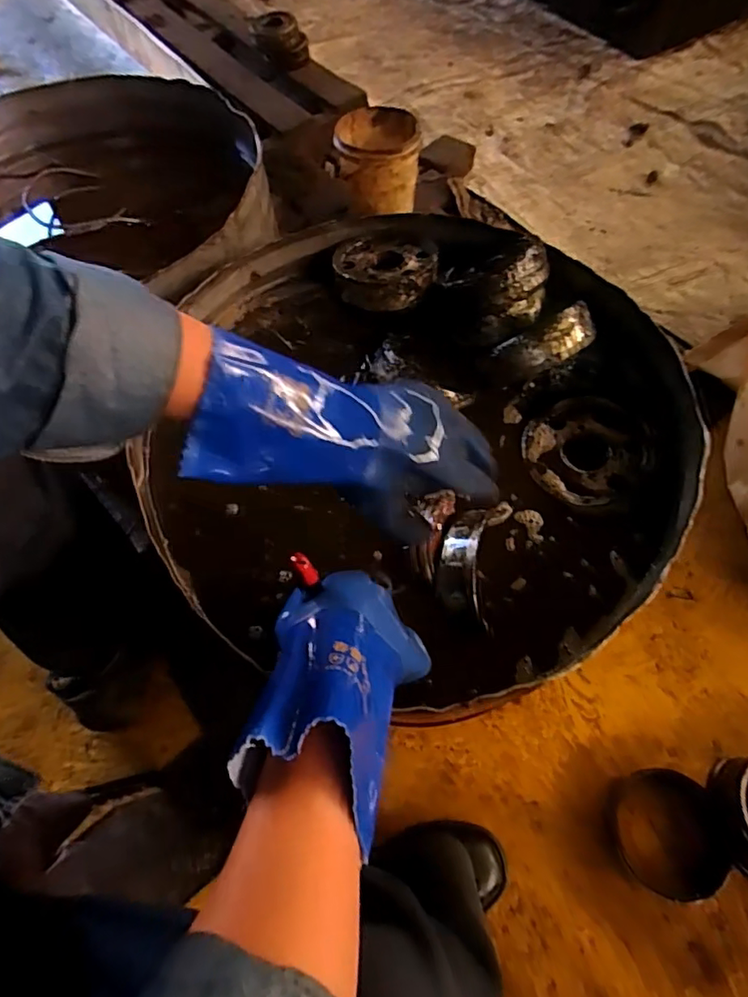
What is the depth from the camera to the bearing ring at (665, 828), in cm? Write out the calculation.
Opposite edges: (673, 770), (673, 902)
True span across the line of sight ≈ 15.4 cm
Span in pixels = 902 − 770 = 132 px
Focal length ≈ 540 px
Distance from the camera = focal length × true span / span in pixels = 540 × 15.4 / 132 = 63.0 cm
